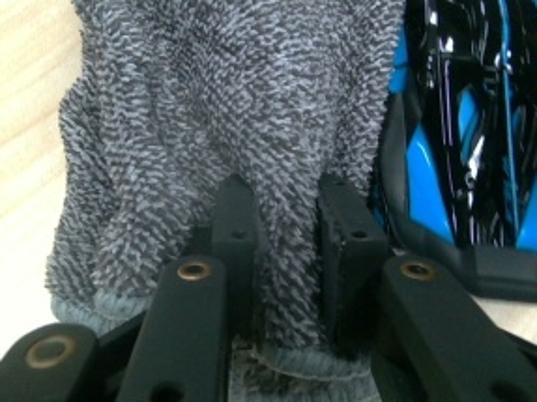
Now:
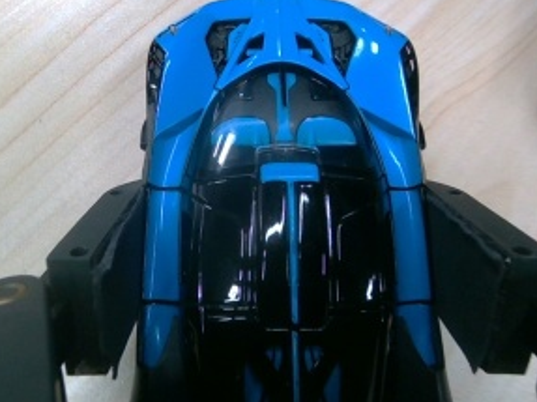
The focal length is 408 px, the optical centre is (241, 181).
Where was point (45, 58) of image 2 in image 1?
out of view
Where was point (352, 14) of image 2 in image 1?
out of view
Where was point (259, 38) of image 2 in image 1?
out of view
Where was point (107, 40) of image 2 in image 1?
out of view
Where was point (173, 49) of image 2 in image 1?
out of view
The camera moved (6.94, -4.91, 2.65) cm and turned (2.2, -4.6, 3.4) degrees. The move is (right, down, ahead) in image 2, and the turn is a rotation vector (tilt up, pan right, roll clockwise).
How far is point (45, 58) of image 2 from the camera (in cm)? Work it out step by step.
In image 1: out of view, so can't triangulate
Depth by eye ≈ 13.1 cm
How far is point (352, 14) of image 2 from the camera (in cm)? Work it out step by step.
In image 1: out of view, so can't triangulate
Depth by eye ≈ 9.5 cm
